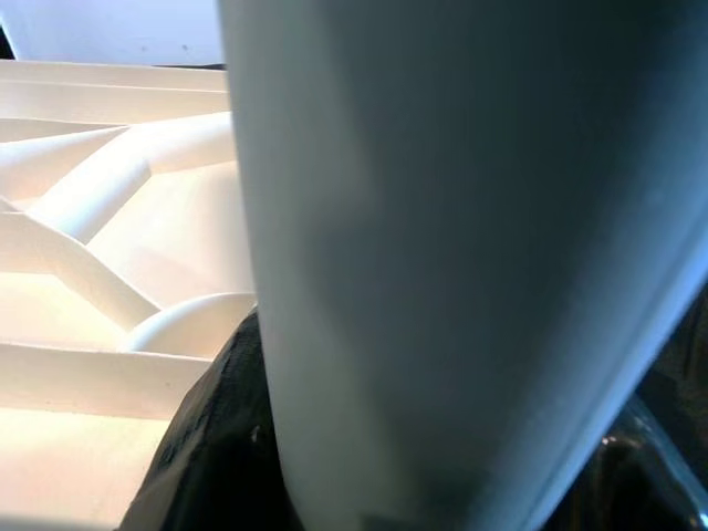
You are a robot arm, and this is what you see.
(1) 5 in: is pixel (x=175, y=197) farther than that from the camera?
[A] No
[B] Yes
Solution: [B]
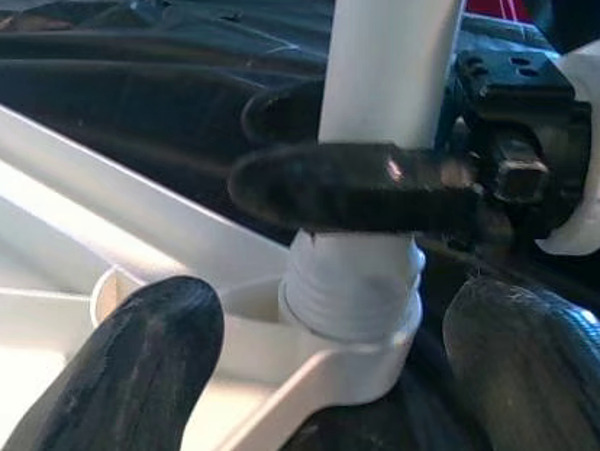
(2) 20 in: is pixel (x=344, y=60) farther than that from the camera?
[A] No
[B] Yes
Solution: [A]
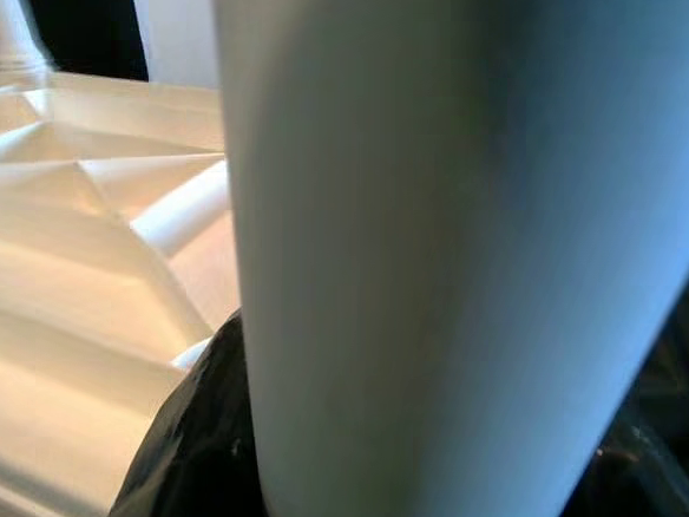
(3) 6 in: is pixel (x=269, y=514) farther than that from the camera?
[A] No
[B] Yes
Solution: [A]
